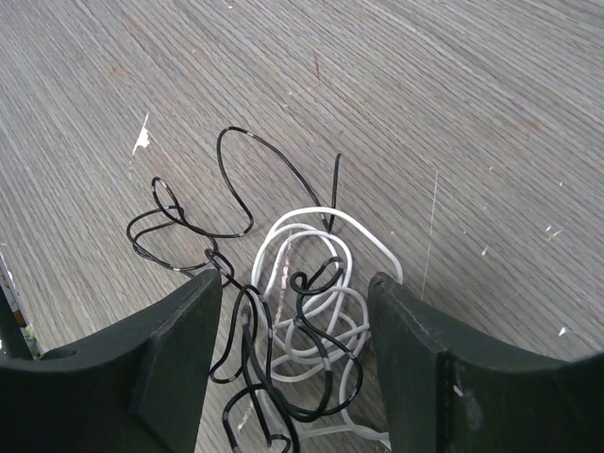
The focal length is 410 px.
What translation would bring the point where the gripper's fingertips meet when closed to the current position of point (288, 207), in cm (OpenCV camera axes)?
(-0.2, -2.8, 2.3)

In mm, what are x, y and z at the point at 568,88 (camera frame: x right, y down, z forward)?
(99, -52, 152)

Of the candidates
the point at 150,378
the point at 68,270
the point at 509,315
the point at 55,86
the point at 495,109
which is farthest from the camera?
the point at 55,86

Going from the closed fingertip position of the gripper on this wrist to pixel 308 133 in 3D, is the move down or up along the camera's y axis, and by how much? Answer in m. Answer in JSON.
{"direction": "up", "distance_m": 0.060}

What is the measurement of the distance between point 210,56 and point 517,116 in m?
0.146

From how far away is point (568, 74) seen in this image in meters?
0.153

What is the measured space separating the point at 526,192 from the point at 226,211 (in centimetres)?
11.9

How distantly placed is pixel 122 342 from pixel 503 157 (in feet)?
0.461

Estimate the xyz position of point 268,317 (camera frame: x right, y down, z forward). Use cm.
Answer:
(-1.3, 3.6, 16.1)

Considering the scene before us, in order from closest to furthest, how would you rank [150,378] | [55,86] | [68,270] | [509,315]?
[150,378], [509,315], [68,270], [55,86]

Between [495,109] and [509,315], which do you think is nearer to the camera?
[509,315]

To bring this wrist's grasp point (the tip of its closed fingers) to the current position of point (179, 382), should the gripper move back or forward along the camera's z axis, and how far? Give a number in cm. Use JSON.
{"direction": "back", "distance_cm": 4.8}

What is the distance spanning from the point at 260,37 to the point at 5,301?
0.186 m

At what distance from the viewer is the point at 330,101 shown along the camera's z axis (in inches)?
7.09

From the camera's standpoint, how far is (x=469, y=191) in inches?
5.98

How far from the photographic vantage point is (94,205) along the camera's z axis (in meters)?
0.203

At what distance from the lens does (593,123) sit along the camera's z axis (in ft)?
0.479

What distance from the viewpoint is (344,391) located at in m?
0.145

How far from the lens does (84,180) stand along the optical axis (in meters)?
0.210

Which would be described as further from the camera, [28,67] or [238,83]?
[28,67]

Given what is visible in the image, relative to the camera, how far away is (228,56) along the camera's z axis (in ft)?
0.672

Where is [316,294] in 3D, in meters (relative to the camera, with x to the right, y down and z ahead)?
(0.006, 0.026, 0.158)

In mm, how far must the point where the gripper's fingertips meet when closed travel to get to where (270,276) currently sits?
19

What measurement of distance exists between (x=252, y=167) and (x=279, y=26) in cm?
7.5

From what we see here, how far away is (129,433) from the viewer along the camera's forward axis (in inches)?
2.84

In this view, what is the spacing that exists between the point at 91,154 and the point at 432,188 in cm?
17.3
